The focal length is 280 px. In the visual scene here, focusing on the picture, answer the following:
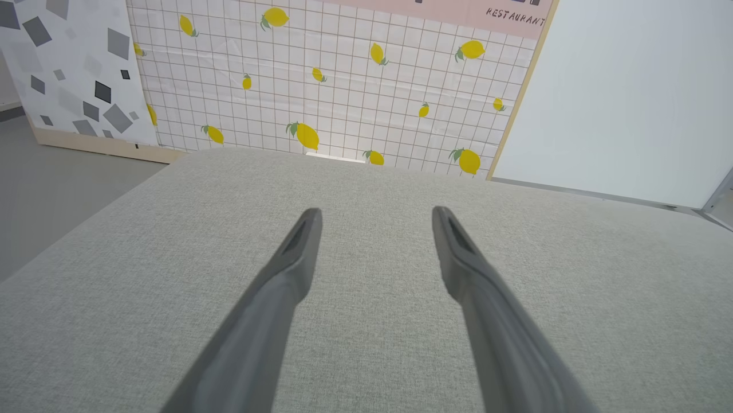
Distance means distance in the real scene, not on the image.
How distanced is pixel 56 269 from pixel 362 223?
30.9cm

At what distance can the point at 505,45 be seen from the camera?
32.38 inches

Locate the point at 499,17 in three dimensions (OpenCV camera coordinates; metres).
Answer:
(0.389, -0.514, 0.787)

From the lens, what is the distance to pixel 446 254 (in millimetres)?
88

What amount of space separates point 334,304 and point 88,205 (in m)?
1.098

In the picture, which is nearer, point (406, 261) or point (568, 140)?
point (406, 261)

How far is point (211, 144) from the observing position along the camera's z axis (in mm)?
1043

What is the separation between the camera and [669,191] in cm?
120.9

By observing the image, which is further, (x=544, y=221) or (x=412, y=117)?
(x=412, y=117)

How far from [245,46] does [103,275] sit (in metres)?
0.826

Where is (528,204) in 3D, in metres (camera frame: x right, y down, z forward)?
(0.260, 0.014, 0.437)

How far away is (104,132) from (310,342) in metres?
1.326

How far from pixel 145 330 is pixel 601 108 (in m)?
1.430

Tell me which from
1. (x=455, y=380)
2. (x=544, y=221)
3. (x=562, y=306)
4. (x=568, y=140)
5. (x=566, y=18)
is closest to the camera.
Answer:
(x=455, y=380)

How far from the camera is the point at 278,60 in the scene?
877 millimetres

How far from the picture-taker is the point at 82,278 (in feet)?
0.803

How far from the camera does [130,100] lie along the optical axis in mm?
969

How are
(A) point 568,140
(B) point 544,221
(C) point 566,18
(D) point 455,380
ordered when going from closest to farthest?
1. (D) point 455,380
2. (B) point 544,221
3. (C) point 566,18
4. (A) point 568,140

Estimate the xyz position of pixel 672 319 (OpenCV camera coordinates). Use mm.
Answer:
(317, 128, 266)

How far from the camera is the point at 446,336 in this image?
9.12 inches

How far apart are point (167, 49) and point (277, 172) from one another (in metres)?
0.796

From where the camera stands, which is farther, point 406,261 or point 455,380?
point 406,261

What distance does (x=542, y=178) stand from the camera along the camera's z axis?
3.955ft
